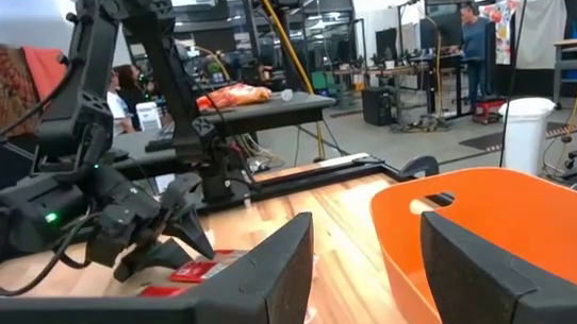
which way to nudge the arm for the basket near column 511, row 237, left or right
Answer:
right
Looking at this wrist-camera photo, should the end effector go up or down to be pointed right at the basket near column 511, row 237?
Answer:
down
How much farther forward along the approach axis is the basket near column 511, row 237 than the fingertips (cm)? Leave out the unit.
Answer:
25.5
